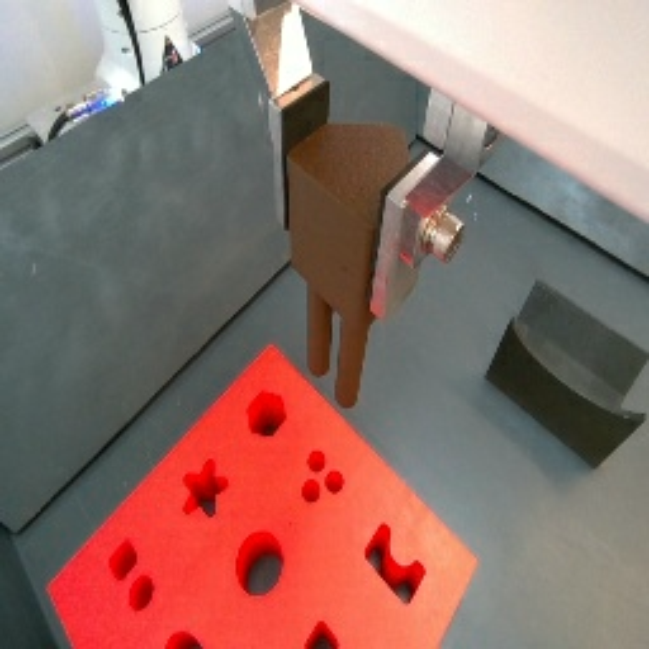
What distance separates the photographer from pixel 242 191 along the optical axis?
1.534ft

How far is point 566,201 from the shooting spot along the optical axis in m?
0.529

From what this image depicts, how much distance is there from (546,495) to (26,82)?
815mm

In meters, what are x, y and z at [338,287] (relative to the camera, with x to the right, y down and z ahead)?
(0.008, -0.011, 0.145)

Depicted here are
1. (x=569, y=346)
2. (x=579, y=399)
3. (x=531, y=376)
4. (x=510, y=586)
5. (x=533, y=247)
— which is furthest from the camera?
(x=533, y=247)

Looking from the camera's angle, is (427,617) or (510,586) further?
(510,586)

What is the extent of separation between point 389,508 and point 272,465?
0.099 meters

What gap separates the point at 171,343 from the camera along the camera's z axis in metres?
0.426

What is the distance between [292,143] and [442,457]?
31.8 centimetres

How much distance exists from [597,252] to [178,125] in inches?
21.02

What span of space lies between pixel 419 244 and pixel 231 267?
37.4 cm

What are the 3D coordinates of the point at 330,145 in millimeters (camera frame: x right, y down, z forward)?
(5, -49, 142)

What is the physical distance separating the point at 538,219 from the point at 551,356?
183 millimetres

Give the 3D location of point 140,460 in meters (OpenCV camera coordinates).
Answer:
(-0.175, 0.099, 0.392)

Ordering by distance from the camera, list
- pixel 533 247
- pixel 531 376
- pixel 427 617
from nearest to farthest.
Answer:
pixel 427 617
pixel 531 376
pixel 533 247

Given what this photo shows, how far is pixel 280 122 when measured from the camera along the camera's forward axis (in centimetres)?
13.2

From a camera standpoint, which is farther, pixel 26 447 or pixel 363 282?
pixel 26 447

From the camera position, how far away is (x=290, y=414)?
35.8cm

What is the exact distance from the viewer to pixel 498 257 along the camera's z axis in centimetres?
51.6

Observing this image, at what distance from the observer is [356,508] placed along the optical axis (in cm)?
31.7

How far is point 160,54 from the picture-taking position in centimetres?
53.3

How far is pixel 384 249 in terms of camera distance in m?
0.118

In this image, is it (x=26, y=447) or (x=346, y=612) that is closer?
(x=346, y=612)
